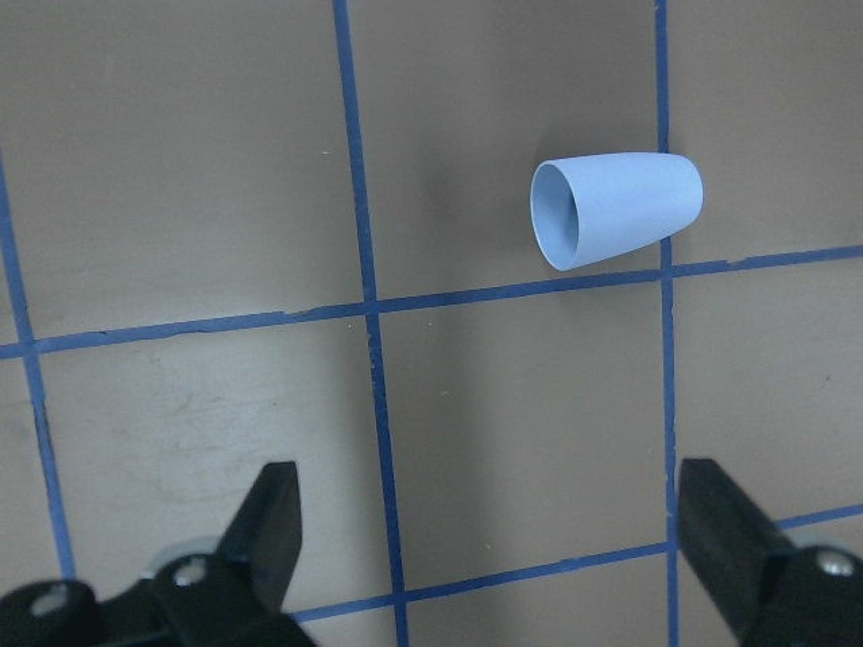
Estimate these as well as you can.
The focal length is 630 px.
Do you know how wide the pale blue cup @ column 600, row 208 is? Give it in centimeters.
about 6.9 cm
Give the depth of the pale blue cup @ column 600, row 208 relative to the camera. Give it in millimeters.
about 423 mm
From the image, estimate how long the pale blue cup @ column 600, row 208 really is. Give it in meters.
about 0.121 m
